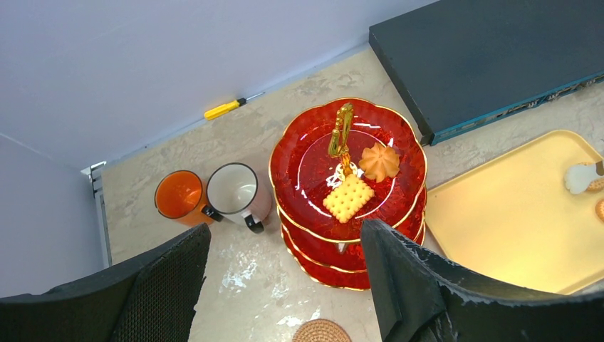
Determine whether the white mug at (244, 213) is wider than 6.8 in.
Nope
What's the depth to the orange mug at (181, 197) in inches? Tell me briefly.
Approximately 22.3 in.
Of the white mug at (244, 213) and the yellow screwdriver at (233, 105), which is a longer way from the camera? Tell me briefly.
That's the yellow screwdriver.
